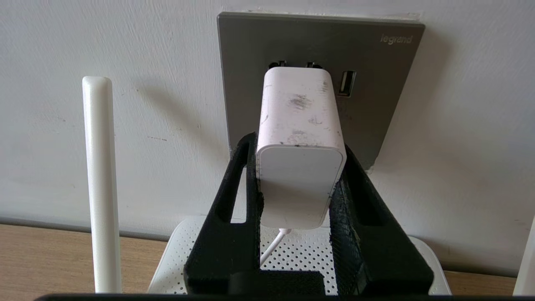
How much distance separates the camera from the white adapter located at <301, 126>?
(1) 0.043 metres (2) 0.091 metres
(2) 0.091 metres
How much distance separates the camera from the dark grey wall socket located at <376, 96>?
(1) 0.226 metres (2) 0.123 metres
(2) 0.123 metres
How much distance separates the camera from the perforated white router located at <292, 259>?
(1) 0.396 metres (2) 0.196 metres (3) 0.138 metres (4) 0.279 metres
(2) 0.196 metres
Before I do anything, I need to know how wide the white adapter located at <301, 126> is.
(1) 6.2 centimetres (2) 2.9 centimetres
(2) 2.9 centimetres
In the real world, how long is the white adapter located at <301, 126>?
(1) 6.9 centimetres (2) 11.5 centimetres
(1) 6.9 centimetres
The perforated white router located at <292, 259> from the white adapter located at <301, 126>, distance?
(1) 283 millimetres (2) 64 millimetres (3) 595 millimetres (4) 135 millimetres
(4) 135 millimetres
